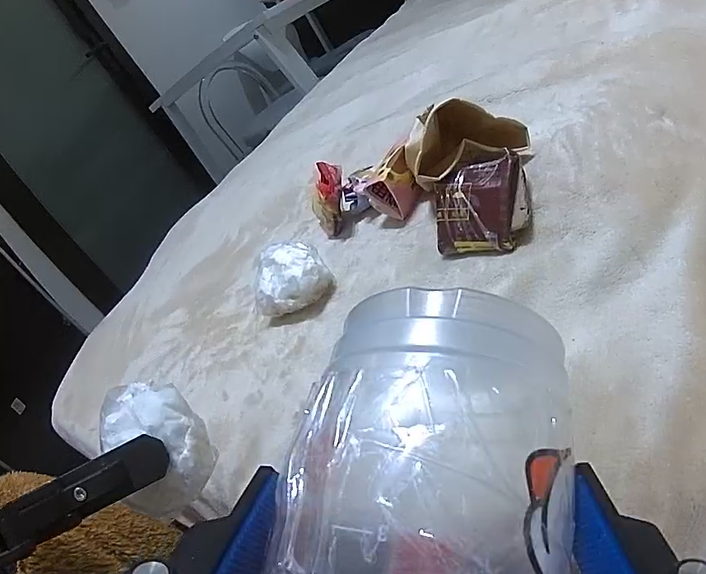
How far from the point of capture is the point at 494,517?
0.078 m

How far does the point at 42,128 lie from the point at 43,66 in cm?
23.3

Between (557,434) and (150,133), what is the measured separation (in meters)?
1.825

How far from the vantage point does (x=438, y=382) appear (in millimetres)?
93

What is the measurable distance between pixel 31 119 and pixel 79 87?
211 mm

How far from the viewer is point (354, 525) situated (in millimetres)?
81

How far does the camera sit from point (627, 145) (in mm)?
256

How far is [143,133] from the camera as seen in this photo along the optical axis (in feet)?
5.321

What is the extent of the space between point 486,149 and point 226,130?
1.549 meters

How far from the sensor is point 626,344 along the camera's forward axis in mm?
188

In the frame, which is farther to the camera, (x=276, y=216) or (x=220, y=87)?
(x=220, y=87)

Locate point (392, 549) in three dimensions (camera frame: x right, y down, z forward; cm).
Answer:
(0.6, 4.4, 7.7)

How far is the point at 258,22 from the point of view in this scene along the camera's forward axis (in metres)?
1.170

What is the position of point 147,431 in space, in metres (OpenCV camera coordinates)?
(-0.084, 0.055, 0.185)

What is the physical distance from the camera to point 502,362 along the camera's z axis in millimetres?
96

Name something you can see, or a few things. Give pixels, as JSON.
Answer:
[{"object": "clear plastic jar", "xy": [425, 462]}]

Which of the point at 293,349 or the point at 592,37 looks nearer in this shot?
the point at 293,349
